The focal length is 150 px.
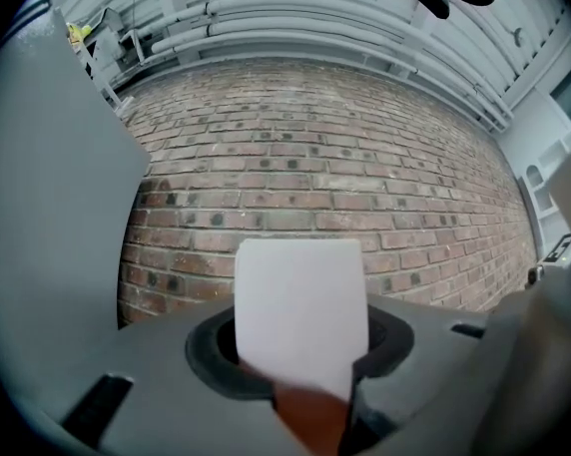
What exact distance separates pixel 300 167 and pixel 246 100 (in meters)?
0.43

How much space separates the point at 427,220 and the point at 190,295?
733mm

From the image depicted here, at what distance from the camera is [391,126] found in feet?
1.62

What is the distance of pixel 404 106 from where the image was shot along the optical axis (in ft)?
1.84

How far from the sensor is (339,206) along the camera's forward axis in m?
0.39

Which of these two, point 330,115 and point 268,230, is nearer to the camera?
point 268,230

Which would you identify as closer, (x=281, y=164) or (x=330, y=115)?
(x=281, y=164)

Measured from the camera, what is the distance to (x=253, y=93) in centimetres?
52.2

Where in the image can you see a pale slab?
(299, 306)

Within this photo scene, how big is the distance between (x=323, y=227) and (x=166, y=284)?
43.7 cm

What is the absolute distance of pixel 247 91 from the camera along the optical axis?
52.9cm

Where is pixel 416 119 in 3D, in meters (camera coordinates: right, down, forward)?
(0.725, -0.594, 0.534)

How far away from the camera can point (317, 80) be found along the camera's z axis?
57.4 centimetres

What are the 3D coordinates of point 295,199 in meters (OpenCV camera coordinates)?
(0.028, -0.077, 0.393)

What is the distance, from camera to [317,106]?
50.2cm

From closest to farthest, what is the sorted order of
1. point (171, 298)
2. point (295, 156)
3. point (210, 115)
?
point (171, 298)
point (295, 156)
point (210, 115)

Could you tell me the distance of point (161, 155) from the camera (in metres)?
0.43

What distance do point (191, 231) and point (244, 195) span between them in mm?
172
